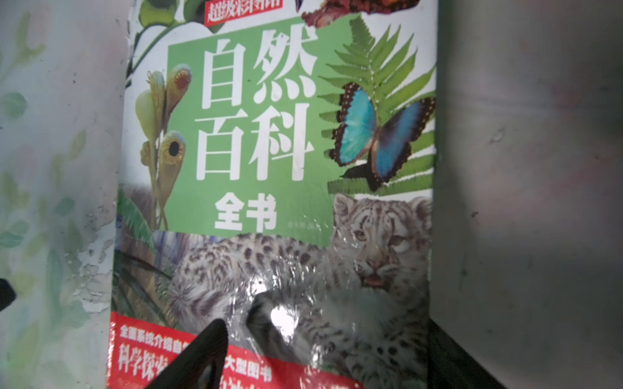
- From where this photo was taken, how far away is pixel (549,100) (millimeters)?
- 97 millimeters
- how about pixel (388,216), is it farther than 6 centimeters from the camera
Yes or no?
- yes
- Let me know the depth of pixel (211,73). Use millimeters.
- 113 millimeters
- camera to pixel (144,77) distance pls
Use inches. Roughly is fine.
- 5 inches
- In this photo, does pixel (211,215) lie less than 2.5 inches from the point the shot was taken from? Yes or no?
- no
